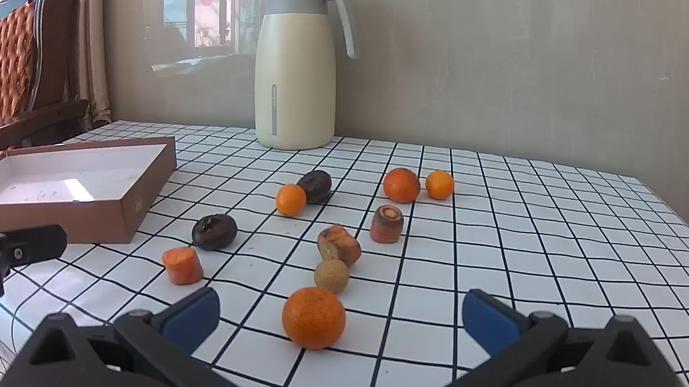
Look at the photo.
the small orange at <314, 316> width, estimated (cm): 3.9
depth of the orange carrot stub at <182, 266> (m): 0.266
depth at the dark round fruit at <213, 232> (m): 0.317
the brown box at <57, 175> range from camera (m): 0.457
